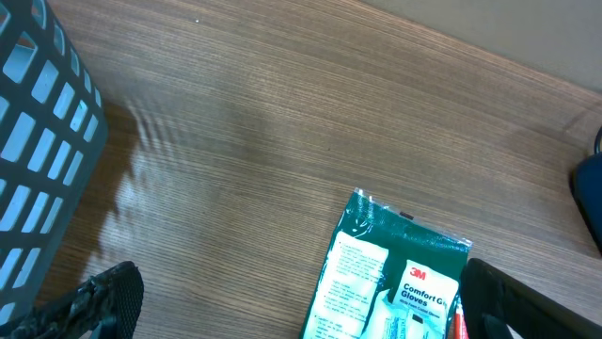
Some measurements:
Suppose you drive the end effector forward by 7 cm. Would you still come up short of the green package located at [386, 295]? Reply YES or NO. YES
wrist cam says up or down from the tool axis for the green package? down
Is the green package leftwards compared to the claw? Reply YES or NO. NO
